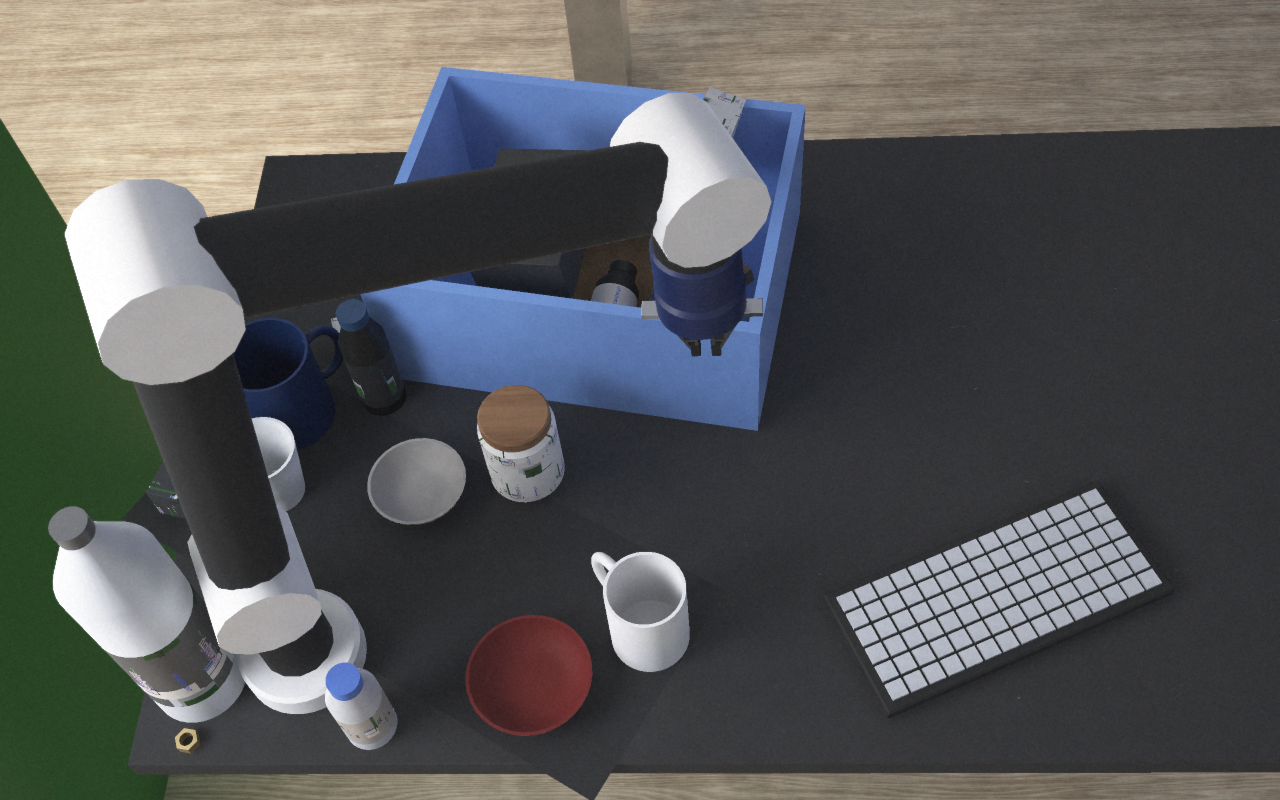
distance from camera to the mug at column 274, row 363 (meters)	1.5
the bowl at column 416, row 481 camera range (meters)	1.4
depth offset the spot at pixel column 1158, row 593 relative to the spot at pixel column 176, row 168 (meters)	-1.5
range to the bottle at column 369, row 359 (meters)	1.4
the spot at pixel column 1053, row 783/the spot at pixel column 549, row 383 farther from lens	spot at pixel column 1053, row 783
